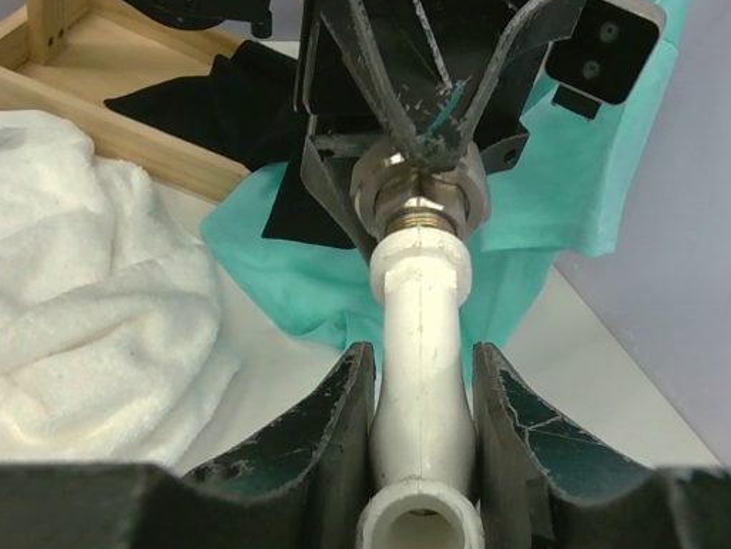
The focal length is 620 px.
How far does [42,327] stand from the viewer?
1.416 feet

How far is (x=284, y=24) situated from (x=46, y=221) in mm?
514

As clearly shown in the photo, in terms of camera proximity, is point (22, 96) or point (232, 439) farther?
point (22, 96)

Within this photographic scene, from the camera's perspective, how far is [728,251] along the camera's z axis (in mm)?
617

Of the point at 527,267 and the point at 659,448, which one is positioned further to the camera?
the point at 659,448

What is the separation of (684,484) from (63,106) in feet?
2.232

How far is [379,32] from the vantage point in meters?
0.195

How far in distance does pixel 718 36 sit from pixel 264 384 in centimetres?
55.5

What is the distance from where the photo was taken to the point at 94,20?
770 mm

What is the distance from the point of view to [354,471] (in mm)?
89

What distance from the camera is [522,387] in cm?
10.9

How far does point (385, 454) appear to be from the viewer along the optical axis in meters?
0.116

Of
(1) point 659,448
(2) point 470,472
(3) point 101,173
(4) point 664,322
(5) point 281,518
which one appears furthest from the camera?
(4) point 664,322

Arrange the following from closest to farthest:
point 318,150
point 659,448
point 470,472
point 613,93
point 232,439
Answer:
1. point 470,472
2. point 318,150
3. point 613,93
4. point 232,439
5. point 659,448

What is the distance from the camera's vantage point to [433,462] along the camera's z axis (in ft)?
0.366

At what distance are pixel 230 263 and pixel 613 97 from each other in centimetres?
42.9

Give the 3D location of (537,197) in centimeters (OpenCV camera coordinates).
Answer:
(12.1, -5.4, 42.3)

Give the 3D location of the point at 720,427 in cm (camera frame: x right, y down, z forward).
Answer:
(40.8, 17.6, 66.4)

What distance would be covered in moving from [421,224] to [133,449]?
339mm

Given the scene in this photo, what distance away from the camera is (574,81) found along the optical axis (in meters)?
0.275

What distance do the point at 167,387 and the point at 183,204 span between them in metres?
0.256

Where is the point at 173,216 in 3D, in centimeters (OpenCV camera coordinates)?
(-18.8, -5.8, 63.3)

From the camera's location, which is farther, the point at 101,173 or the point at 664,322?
the point at 664,322
